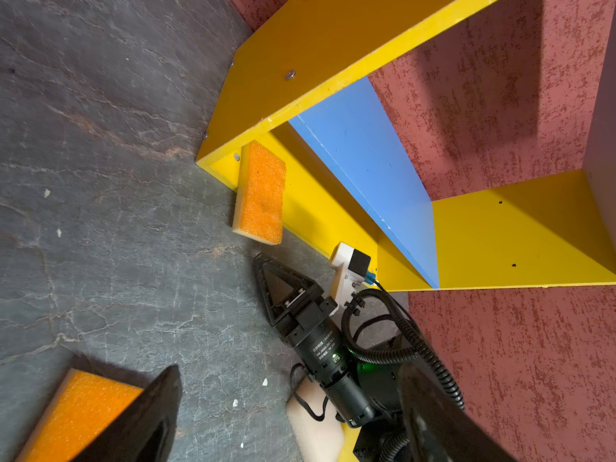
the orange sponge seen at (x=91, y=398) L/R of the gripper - left
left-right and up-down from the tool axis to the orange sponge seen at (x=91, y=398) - left: 139 millimetres, then down: 94 millimetres
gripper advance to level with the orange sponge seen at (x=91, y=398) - 54 millimetres
